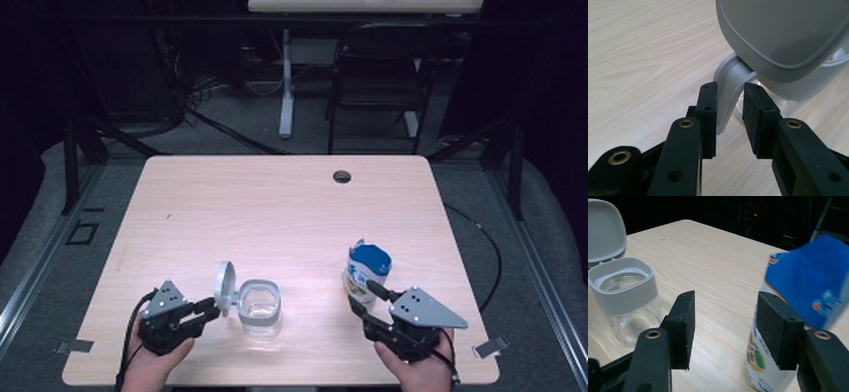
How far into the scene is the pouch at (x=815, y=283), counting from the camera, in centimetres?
11.8 cm
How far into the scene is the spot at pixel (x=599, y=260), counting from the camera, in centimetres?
24.1 cm
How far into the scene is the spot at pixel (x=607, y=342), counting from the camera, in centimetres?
25.8 cm
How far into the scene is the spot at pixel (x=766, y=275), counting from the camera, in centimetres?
16.4 cm
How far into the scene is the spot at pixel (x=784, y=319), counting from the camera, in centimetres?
7.7 cm
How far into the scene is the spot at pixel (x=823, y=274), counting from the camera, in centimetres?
11.4 cm
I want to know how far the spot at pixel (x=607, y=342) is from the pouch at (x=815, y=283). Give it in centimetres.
28.0 cm
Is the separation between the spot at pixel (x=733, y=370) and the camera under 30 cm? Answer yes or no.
Yes
